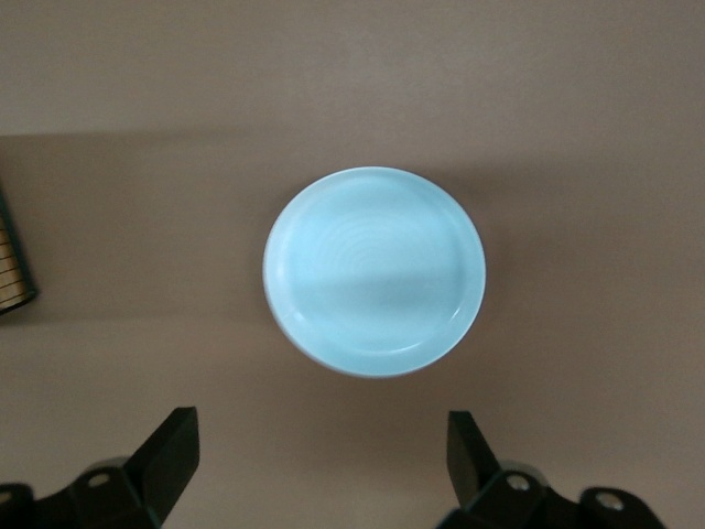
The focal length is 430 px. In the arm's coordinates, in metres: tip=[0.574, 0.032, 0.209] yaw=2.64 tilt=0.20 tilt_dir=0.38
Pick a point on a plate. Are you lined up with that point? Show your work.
Plate: pixel (372, 272)
Going straight down, the gripper lands at: (371, 271)
Offset right in the image ≈ 0.001 m
Offset up in the image ≈ -0.002 m
Image right, in the arm's axes = (cos(yaw), sin(yaw)) = (cos(2.64), sin(2.64)) = (-0.877, 0.481)
Image up, in the arm's axes = (-sin(yaw), cos(yaw)) = (-0.481, -0.877)
Move = offset right × image right + offset up × image up = 0.001 × (-0.877, 0.481) + (-0.002) × (-0.481, -0.877) = (0.000, 0.002) m
New position = tip + move = (0.574, 0.032) + (0.000, 0.002) = (0.574, 0.034) m
Length of the move = √(0.000² + 0.002²) = 0.002 m
Lined up (within 0.02 m)? 0.002 < 0.02, so yes
